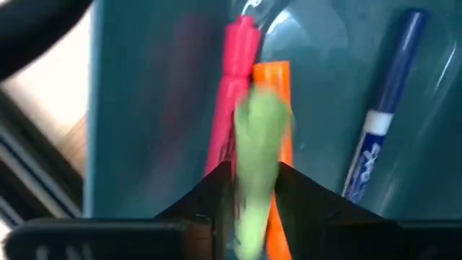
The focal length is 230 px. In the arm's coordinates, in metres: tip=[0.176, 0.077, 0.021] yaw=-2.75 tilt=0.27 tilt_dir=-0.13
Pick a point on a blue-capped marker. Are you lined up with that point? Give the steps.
Blue-capped marker: at (382, 108)
Spot straight below the gripper: (254, 173)
Offset right in the picture ≈ 0.062 m
Offset up in the picture ≈ 0.029 m
Picture right, in the arm's axes = (cos(yaw), sin(yaw)) = (cos(-2.75), sin(-2.75)) = (-0.924, -0.382)
Picture up, in the arm's axes = (-sin(yaw), cos(yaw)) = (0.382, -0.924)
Move = offset right * picture right + offset up * picture up = 0.062 * (-0.924, -0.382) + 0.029 * (0.382, -0.924) = (-0.046, -0.050) m
Target = tip + move = (0.176, 0.077) + (-0.046, -0.050) = (0.130, 0.027) m
Distance to move = sqrt((-0.046)^2 + (-0.050)^2) = 0.068 m
Lined up (within 0.02 m)? 0.068 >= 0.02, so no
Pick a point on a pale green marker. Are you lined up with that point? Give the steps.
Pale green marker: at (256, 137)
Spot straight below the gripper: (254, 173)
Offset right in the picture ≈ 0.003 m
Offset up in the picture ≈ 0.019 m
Picture right, in the arm's axes = (cos(yaw), sin(yaw)) = (cos(-2.75), sin(-2.75)) = (-0.924, -0.382)
Picture up, in the arm's axes = (-sin(yaw), cos(yaw)) = (0.382, -0.924)
Move = offset right * picture right + offset up * picture up = 0.003 * (-0.924, -0.382) + 0.019 * (0.382, -0.924) = (0.004, -0.019) m
Target = tip + move = (0.176, 0.077) + (0.004, -0.019) = (0.180, 0.058) m
Distance to move = sqrt(0.004^2 + (-0.019)^2) = 0.019 m
Lined up (within 0.02 m)? 0.019 < 0.02, so yes
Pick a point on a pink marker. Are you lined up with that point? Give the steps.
Pink marker: at (234, 94)
Spot straight below the gripper: (254, 173)
Offset right in the picture ≈ -0.011 m
Offset up in the picture ≈ 0.035 m
Picture right, in the arm's axes = (cos(yaw), sin(yaw)) = (cos(-2.75), sin(-2.75)) = (-0.924, -0.382)
Picture up, in the arm's axes = (-sin(yaw), cos(yaw)) = (0.382, -0.924)
Move = offset right * picture right + offset up * picture up = -0.011 * (-0.924, -0.382) + 0.035 * (0.382, -0.924) = (0.024, -0.028) m
Target = tip + move = (0.176, 0.077) + (0.024, -0.028) = (0.200, 0.049) m
Distance to move = sqrt(0.024^2 + (-0.028)^2) = 0.037 m
Lined up (within 0.02 m)? 0.037 >= 0.02, so no
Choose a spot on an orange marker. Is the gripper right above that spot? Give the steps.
Orange marker: at (278, 80)
Spot straight below the gripper: (254, 173)
Offset right in the picture ≈ 0.009 m
Offset up in the picture ≈ 0.042 m
Picture right, in the arm's axes = (cos(yaw), sin(yaw)) = (cos(-2.75), sin(-2.75)) = (-0.924, -0.382)
Picture up, in the arm's axes = (-sin(yaw), cos(yaw)) = (0.382, -0.924)
Move = offset right * picture right + offset up * picture up = 0.009 * (-0.924, -0.382) + 0.042 * (0.382, -0.924) = (0.008, -0.042) m
Target = tip + move = (0.176, 0.077) + (0.008, -0.042) = (0.184, 0.035) m
Distance to move = sqrt(0.008^2 + (-0.042)^2) = 0.043 m
Lined up (within 0.02 m)? 0.043 >= 0.02, so no
